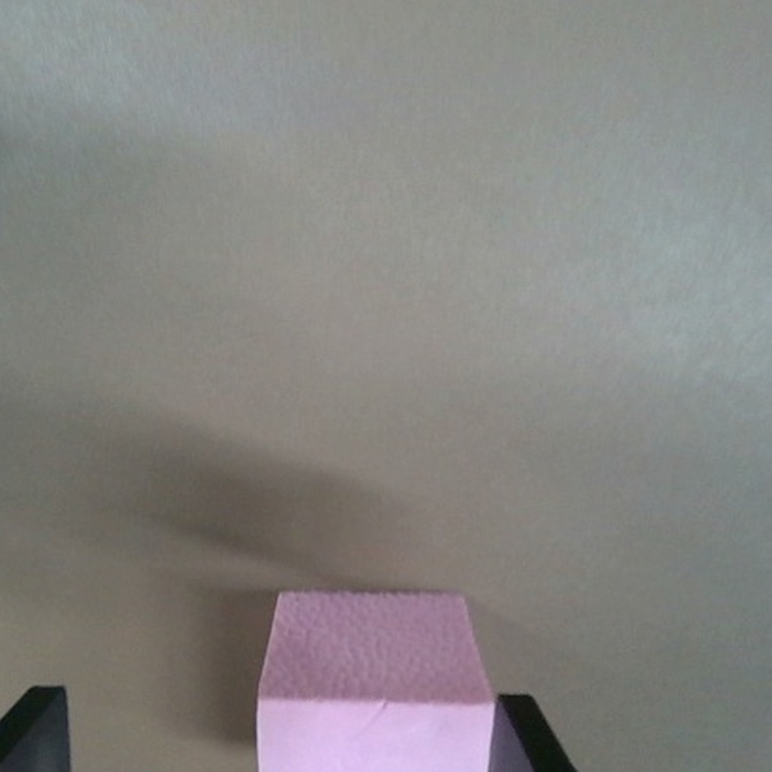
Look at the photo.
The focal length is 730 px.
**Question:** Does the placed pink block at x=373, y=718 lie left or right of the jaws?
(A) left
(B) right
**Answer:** B

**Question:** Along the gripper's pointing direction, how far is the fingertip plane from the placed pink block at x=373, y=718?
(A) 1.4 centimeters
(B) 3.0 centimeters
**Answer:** A

